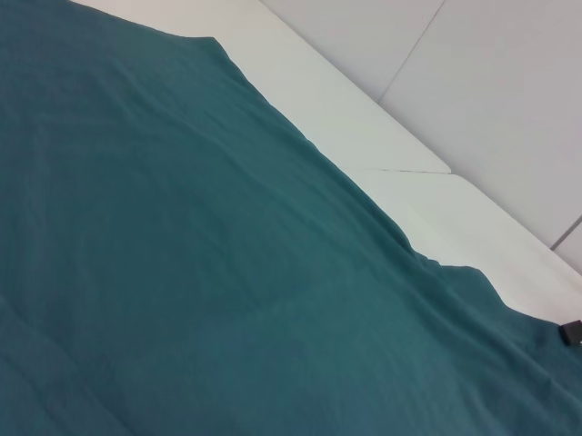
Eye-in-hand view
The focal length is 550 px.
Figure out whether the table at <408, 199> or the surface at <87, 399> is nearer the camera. The surface at <87, 399> is closer to the camera.
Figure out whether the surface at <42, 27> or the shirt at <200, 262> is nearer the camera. The shirt at <200, 262> is closer to the camera.
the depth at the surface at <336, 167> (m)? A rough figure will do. It's 0.60 meters away.
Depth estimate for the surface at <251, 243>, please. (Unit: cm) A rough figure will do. Close to 41 centimeters.
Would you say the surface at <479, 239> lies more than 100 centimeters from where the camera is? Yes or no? no
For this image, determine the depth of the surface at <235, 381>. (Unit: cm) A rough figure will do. I'd estimate 30 centimeters.
